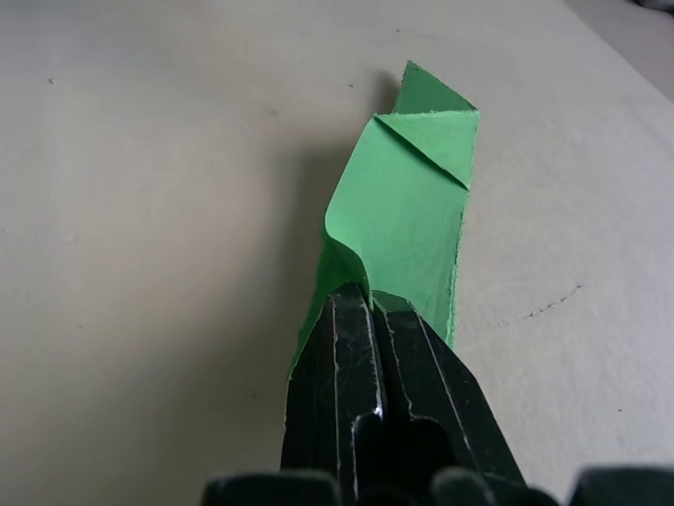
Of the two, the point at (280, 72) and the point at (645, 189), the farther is the point at (645, 189).
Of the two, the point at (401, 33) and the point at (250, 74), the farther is the point at (401, 33).
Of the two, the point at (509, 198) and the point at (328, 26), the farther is the point at (328, 26).
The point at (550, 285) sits 13.7 cm from the camera.
